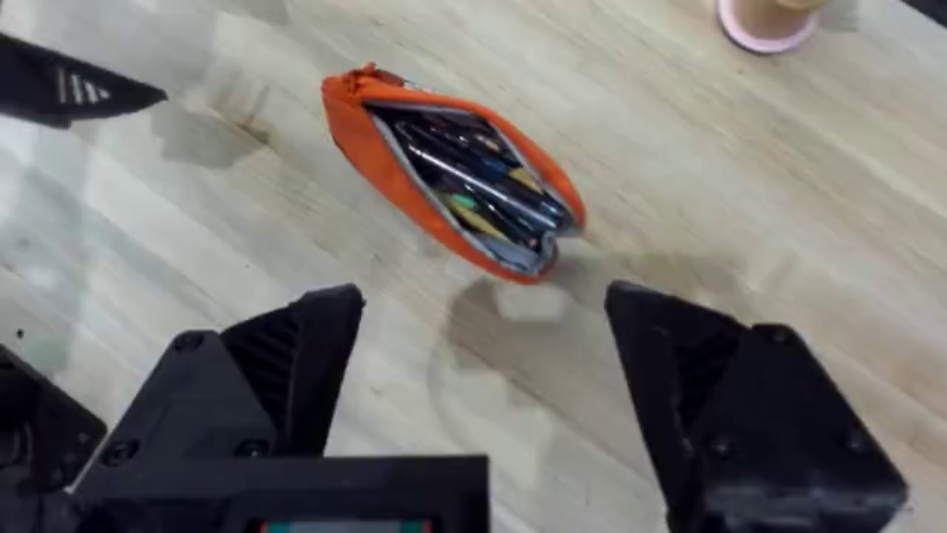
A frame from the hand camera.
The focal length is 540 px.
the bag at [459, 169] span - 20.7 cm
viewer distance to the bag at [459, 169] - 42.4 cm
